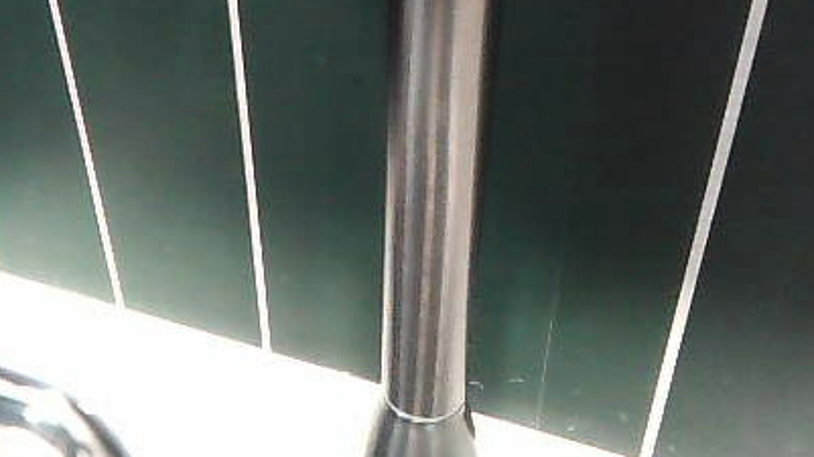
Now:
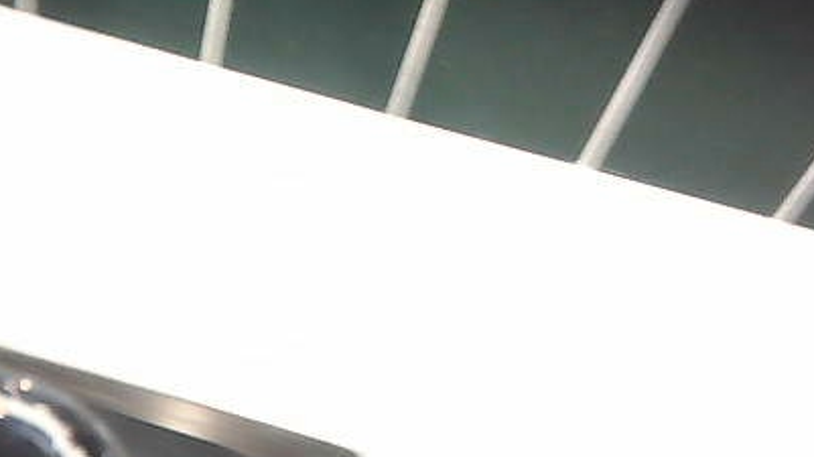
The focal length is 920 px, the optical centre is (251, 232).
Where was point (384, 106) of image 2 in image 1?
out of view
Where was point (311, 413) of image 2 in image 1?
out of view
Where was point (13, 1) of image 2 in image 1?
[635, 449]
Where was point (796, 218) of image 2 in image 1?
out of view
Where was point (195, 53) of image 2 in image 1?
out of view
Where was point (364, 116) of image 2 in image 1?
out of view
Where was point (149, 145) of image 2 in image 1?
out of view
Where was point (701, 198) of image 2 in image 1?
out of view
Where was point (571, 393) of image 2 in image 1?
out of view
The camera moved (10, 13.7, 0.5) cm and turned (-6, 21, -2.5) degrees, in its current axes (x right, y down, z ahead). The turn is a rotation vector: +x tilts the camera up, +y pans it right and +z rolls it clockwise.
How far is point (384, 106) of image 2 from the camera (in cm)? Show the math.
In image 1: out of view, so can't triangulate
Depth by eye ≈ 36.3 cm
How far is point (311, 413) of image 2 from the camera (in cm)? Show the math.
In image 1: out of view, so can't triangulate
Depth by eye ≈ 32.1 cm
